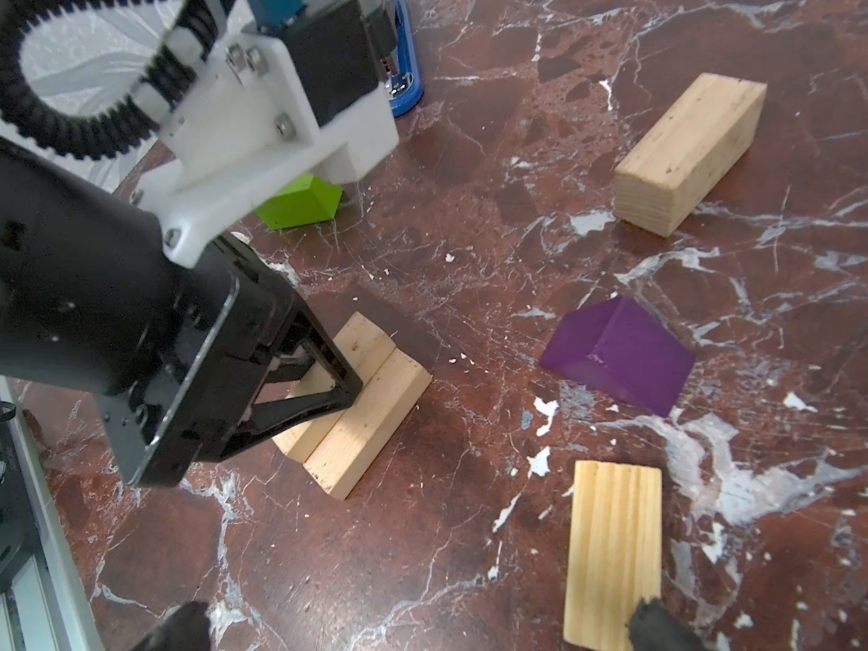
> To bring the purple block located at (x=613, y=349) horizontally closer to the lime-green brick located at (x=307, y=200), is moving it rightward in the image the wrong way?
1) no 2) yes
2)
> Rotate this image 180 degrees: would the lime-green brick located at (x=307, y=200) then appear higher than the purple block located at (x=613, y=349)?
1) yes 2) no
2)
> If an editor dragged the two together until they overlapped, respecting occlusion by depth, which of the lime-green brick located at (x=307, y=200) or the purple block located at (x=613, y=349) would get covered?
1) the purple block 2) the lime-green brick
2)
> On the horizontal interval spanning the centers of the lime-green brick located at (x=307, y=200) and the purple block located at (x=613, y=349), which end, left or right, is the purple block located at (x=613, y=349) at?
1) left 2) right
2)
